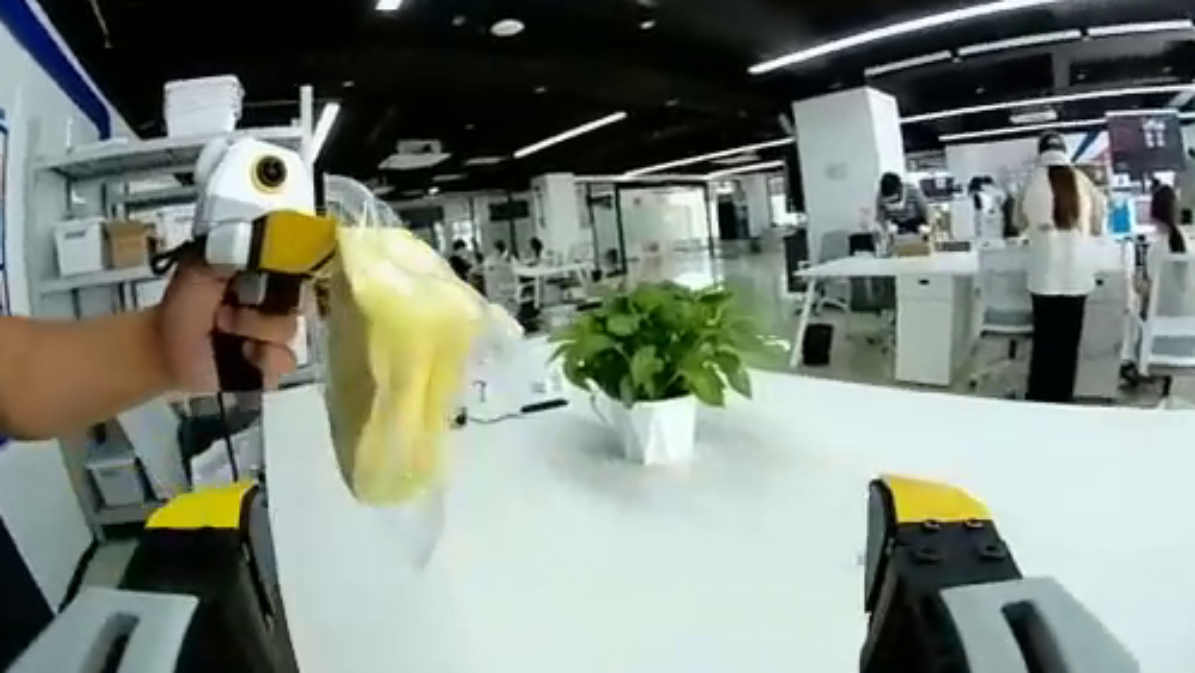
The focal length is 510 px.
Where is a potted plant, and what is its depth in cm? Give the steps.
Location: (664, 348)
Endpoints: (605, 406), (743, 314)
Size in pixels = sqrt((743 - 605)^2 + (406 - 314)^2) = 166 px
Physical size ≈ 27.8 cm
Depth = focal length * physical size / size in pixels = 510 * 27.8 / 166 = 85.4 cm
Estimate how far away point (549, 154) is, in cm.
579.9
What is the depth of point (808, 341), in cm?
353.0
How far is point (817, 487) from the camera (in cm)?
64.0
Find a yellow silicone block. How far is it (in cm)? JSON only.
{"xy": [408, 324], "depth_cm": 14.8}
